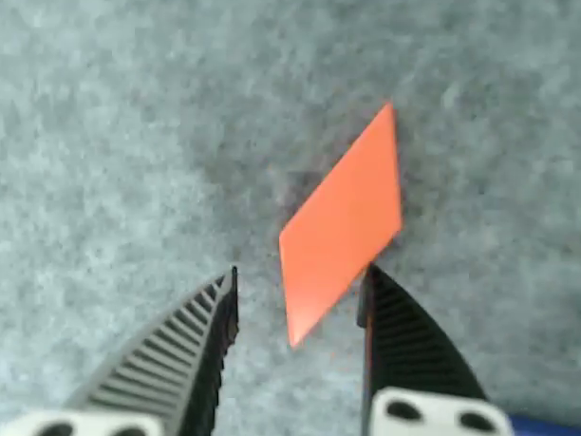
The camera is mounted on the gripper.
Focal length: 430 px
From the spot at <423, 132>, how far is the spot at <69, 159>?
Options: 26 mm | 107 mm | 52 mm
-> 107 mm
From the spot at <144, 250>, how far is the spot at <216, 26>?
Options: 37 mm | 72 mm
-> 72 mm
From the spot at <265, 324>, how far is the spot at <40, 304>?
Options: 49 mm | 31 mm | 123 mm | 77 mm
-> 77 mm
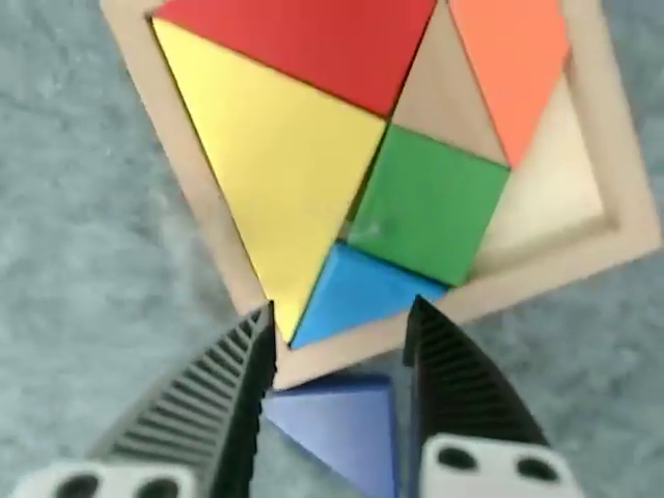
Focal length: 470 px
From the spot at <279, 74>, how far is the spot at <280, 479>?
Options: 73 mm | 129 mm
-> 129 mm
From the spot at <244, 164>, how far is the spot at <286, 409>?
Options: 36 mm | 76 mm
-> 76 mm
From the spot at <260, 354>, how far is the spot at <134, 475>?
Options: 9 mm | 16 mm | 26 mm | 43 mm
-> 43 mm
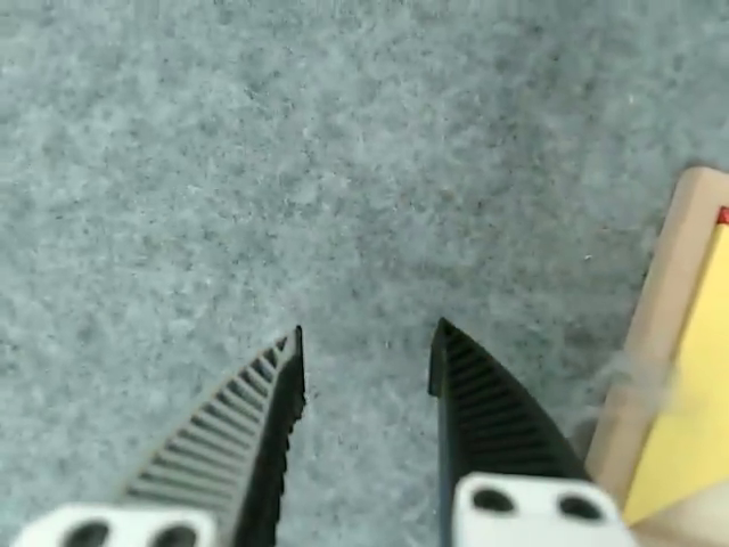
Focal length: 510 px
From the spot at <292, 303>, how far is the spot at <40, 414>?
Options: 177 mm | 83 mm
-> 83 mm
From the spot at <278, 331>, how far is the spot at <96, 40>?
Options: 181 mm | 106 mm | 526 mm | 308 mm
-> 106 mm
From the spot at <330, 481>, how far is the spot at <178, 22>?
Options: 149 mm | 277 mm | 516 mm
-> 149 mm
